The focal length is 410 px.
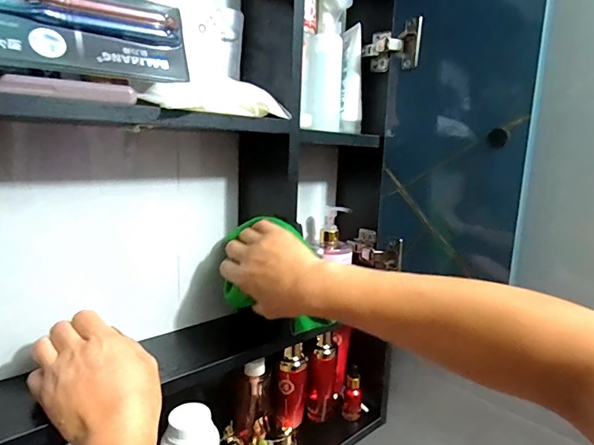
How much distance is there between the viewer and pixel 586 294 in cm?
73.3

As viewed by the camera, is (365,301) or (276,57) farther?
(276,57)

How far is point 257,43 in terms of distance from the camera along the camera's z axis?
488 mm

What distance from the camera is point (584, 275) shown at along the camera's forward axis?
72.2 cm

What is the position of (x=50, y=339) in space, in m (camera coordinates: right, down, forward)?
(-0.215, 0.102, 0.359)

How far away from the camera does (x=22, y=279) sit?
39.3cm

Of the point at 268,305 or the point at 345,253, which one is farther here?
the point at 345,253

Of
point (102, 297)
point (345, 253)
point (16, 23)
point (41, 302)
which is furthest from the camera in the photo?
point (345, 253)

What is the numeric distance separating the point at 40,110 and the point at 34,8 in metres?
0.101

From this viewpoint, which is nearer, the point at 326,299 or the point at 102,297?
the point at 326,299

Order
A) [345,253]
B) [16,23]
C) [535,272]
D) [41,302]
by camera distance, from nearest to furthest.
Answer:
[16,23] < [41,302] < [345,253] < [535,272]

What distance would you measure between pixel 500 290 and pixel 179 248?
1.134 feet

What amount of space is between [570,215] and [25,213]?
0.751 meters

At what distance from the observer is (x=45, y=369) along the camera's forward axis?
0.343 metres

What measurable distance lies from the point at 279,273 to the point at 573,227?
1.799ft

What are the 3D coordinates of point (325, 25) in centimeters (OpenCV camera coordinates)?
(3.8, -26.9, 56.1)

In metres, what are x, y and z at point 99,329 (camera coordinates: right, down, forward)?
(-0.173, 0.094, 0.362)

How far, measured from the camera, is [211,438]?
44.6 cm

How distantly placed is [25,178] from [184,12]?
23.0 centimetres

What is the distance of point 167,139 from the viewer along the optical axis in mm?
449

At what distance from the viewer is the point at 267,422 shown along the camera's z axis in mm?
552

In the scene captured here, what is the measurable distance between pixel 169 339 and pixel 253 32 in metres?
0.381

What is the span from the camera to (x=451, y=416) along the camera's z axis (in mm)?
786
